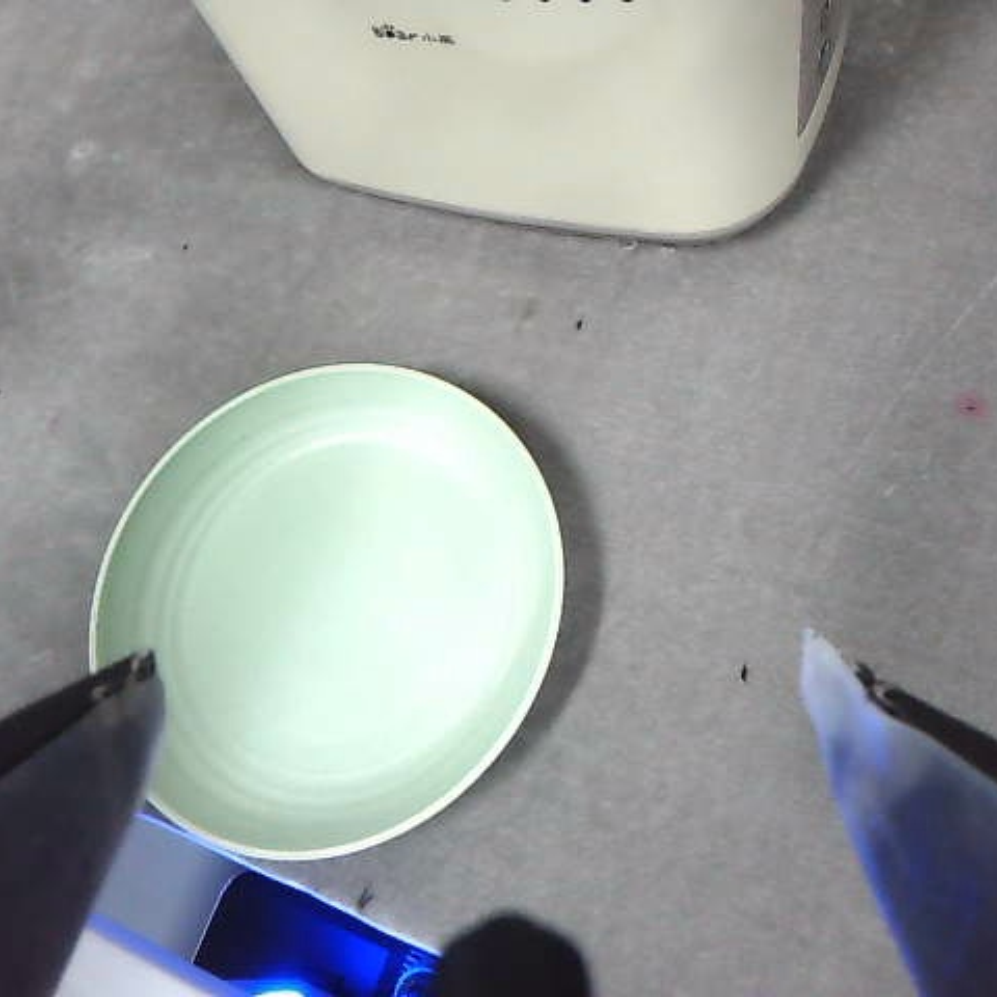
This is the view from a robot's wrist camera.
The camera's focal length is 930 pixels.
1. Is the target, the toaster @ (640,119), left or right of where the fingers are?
Right
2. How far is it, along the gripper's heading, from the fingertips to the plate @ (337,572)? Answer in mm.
237mm
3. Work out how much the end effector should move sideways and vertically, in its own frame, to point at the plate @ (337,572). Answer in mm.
65mm to the left; 99mm down
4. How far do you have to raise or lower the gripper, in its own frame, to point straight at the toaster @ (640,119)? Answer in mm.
76mm up
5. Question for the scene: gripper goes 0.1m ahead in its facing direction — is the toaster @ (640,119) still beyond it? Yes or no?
Yes
